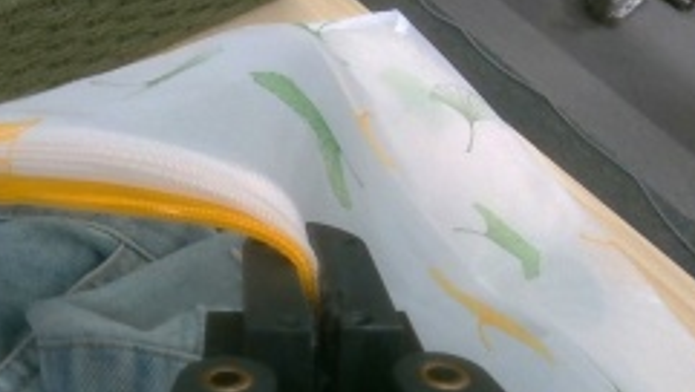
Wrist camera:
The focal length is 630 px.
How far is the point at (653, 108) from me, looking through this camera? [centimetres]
Around 175.9 centimetres.
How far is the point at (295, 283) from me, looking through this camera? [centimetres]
Around 9.0 centimetres.
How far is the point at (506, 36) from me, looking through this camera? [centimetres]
Around 171.3 centimetres.
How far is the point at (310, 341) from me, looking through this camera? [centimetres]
Around 7.8 centimetres.
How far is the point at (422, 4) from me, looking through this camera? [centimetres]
Around 166.6 centimetres.
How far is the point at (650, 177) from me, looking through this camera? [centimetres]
Around 160.7 centimetres.
